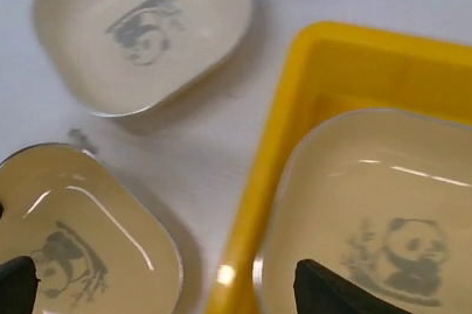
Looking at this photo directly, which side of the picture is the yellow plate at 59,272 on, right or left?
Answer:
Left
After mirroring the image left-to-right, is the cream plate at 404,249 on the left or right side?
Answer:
Left
